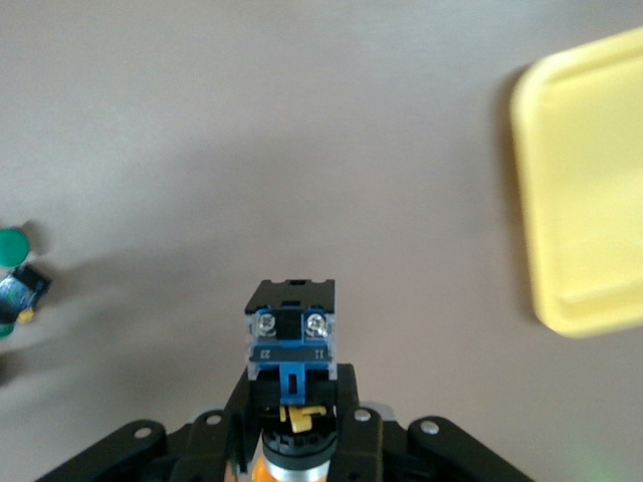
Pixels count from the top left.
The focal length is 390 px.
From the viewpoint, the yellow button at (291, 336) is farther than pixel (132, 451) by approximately 32 millimeters.
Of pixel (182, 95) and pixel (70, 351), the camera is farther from pixel (70, 351).
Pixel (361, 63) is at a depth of 330 millimeters.
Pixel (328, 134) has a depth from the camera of 351 millimeters.
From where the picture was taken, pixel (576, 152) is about 352 millimeters away.
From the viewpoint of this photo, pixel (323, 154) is 357 millimeters away.
